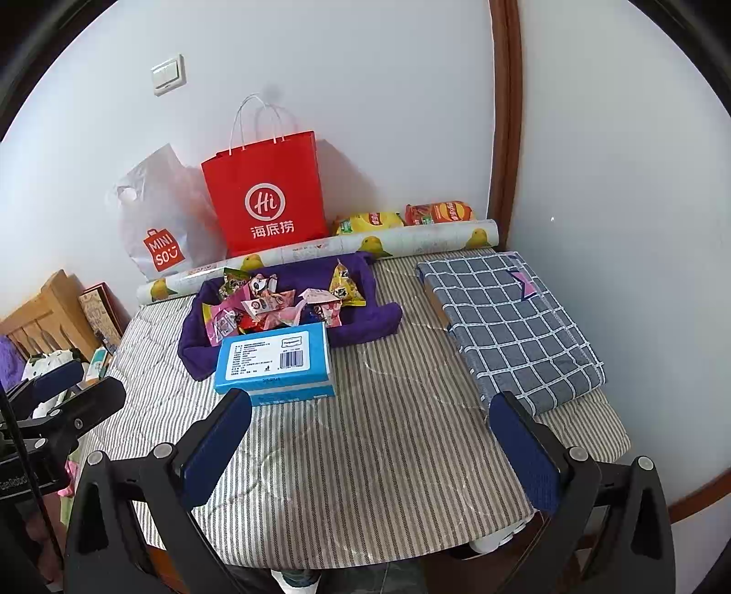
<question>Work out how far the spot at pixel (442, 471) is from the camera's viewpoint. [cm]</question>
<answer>27.7 centimeters.</answer>
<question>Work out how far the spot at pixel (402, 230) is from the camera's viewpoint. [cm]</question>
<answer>56.7 centimeters.</answer>
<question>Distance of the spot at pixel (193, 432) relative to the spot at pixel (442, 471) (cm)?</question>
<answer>28.5 centimeters.</answer>
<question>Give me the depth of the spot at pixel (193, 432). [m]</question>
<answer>0.074 meters.</answer>
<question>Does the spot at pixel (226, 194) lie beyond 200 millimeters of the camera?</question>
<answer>Yes.</answer>
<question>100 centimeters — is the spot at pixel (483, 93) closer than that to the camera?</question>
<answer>Yes.</answer>
